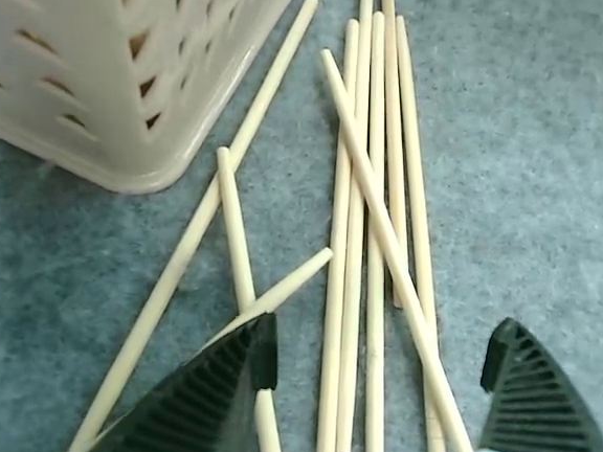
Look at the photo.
range the basket at (126,75) to the surface at (479,48) (centimeters):
18.2
farther from camera (the basket at (126,75) vs the surface at (155,253)):
surface at (155,253)
front-most of the surface at (293,188), the surface at (22,64):
surface at (22,64)
the surface at (155,253) to the surface at (293,188) dist (centimeters):
5.8
